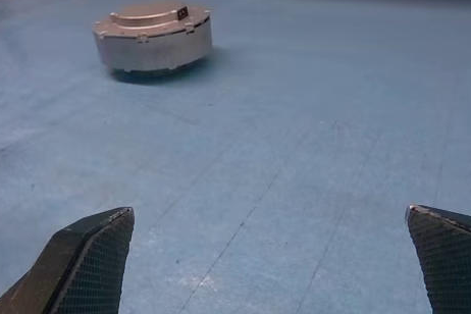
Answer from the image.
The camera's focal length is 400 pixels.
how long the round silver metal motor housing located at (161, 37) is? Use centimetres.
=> 10 cm
